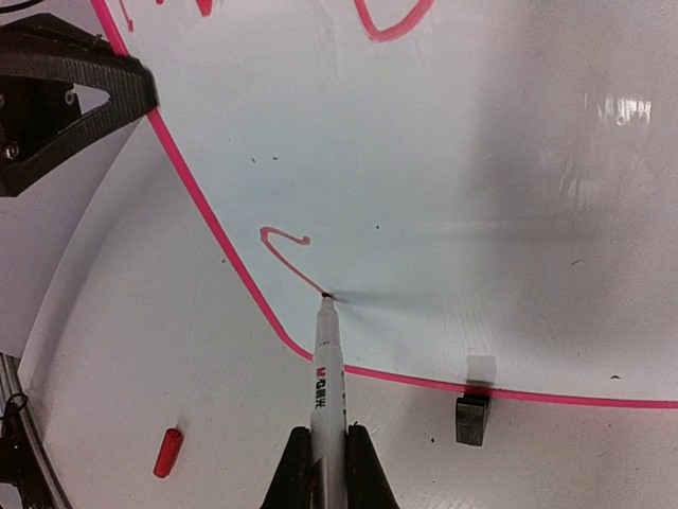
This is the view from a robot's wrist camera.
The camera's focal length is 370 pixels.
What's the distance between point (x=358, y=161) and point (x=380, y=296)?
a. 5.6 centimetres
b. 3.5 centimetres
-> a
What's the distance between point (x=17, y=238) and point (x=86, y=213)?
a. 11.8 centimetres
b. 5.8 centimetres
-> a
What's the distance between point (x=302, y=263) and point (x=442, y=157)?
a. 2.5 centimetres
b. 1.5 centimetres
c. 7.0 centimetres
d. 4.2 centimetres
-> c
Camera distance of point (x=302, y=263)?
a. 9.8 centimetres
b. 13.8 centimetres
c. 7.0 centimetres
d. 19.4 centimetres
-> b
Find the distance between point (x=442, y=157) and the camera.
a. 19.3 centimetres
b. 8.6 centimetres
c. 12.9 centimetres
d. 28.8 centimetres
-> b
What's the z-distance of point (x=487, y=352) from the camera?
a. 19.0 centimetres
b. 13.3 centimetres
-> b
